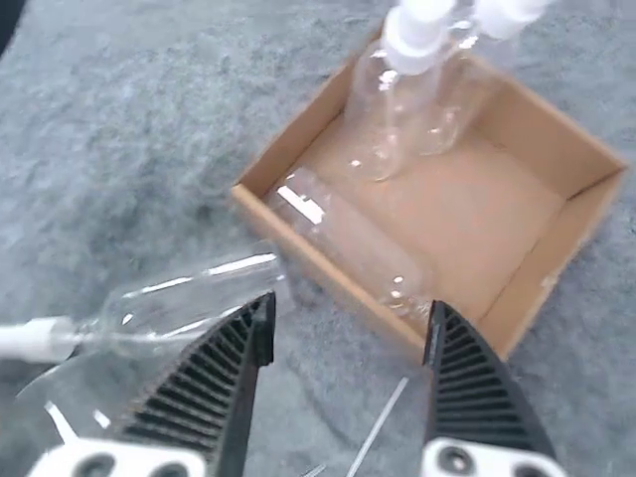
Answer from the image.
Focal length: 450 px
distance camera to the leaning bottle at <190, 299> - 29.8 cm
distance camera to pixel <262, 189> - 32.3 cm
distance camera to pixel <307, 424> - 28.7 cm
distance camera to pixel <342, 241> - 32.7 cm
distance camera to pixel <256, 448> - 28.0 cm
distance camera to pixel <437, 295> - 32.3 cm
